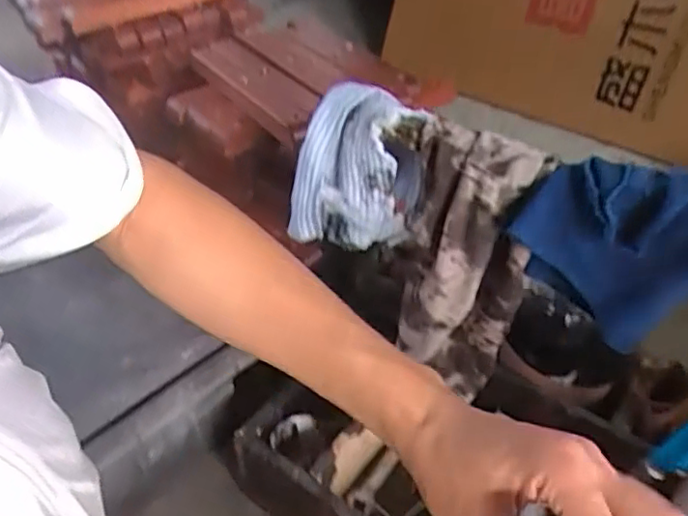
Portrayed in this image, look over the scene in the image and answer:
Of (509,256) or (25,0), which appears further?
(25,0)

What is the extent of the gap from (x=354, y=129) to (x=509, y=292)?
18.8 centimetres

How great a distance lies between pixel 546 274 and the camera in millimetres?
466

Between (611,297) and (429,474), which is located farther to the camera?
(611,297)

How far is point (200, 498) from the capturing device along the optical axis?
64.4 cm

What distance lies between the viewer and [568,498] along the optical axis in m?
0.256

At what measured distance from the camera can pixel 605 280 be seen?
1.430 ft

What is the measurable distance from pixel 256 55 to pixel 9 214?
0.613 metres

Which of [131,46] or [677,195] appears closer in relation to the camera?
[677,195]

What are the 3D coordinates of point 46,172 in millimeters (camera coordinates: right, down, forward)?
(-151, -43, 310)

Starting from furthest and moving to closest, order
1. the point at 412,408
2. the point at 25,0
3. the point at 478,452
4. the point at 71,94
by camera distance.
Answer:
the point at 25,0, the point at 71,94, the point at 412,408, the point at 478,452

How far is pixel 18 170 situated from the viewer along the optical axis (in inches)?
11.65

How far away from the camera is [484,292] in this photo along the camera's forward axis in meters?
0.523

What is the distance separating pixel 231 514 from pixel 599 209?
0.481 m

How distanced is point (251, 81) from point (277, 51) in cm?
7.2

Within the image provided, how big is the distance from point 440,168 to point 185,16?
0.621m

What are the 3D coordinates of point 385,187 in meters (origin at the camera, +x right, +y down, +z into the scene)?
(0.035, -0.059, 0.517)

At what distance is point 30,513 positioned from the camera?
17.8cm

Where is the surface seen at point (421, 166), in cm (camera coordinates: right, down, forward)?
(6.6, -7.8, 51.7)

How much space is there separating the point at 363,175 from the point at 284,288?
0.193m

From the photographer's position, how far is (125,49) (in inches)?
38.19

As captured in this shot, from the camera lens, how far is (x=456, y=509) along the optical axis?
0.289m

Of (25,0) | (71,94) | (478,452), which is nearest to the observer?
(478,452)
